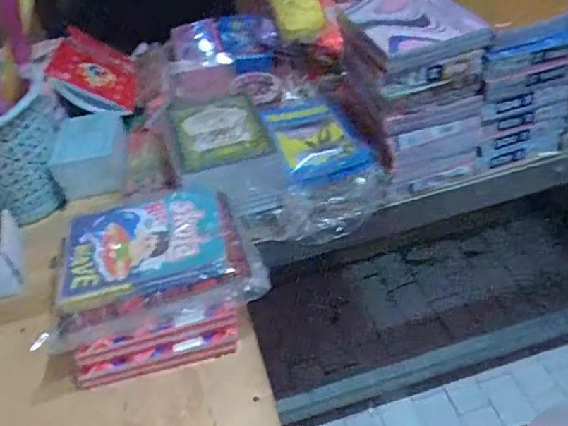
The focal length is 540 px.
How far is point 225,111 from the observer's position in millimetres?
914

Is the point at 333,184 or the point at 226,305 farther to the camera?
the point at 333,184

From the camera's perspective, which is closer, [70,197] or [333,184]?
[333,184]

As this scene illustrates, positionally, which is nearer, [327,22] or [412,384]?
[327,22]

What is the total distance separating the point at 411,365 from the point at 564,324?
0.467m

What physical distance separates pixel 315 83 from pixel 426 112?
0.280 metres

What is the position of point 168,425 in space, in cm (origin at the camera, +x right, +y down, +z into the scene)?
(-14.4, 26.5, 67.0)

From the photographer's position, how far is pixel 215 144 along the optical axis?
84.9cm

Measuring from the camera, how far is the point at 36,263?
90.2cm

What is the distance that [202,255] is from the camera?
69.3 centimetres

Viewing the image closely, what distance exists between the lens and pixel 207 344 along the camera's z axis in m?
0.712

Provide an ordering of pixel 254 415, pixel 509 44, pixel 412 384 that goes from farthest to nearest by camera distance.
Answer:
pixel 412 384
pixel 509 44
pixel 254 415

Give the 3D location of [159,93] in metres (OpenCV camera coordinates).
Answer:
(-0.264, -0.253, 1.138)

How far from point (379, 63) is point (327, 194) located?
21.6 cm

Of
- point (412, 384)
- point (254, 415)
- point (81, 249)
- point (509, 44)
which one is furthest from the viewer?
point (412, 384)

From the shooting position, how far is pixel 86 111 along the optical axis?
1.054 metres

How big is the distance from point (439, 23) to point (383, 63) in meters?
0.116

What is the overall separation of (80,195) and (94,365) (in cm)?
36.2

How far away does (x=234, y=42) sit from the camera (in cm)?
115.8

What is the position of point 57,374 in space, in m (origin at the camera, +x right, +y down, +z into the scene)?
(-0.303, 0.216, 0.722)

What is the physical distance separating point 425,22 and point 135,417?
0.707 meters

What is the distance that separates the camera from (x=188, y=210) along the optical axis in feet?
2.483

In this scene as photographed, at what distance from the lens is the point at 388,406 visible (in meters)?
1.422
